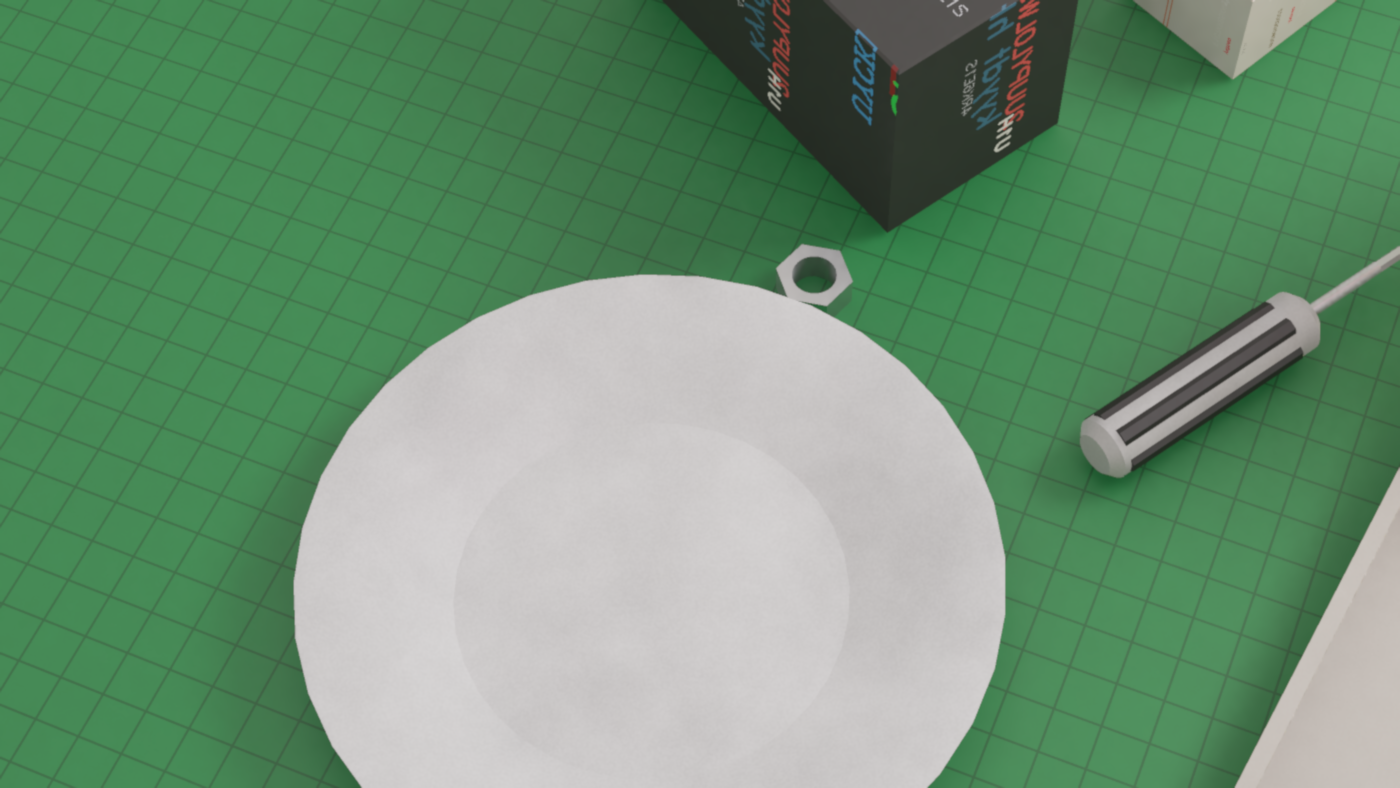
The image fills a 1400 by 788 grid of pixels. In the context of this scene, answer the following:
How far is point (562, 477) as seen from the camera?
67.0cm

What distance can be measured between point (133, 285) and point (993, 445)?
25.3cm

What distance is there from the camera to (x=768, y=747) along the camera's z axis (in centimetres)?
62.7

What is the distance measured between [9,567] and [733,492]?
0.198 metres

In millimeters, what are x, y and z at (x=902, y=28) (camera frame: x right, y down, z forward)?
(55, -99, 658)

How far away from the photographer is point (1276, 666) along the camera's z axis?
25.22 inches

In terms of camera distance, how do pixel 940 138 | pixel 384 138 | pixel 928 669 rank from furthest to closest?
pixel 384 138, pixel 940 138, pixel 928 669

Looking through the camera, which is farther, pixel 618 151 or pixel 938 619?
pixel 618 151

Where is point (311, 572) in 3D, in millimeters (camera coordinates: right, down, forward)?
(-102, 47, 642)

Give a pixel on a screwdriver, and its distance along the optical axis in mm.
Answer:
[1210,377], 664 mm

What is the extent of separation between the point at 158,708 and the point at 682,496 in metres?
0.150

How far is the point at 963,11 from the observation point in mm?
661

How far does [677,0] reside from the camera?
2.464 ft

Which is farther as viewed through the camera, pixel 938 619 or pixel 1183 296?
pixel 1183 296

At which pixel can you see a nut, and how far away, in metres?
(818,267), 0.704 metres

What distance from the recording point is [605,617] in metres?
0.648

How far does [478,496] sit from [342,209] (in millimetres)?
111

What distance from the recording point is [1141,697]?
63.7 centimetres

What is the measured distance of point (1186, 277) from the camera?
0.705 metres
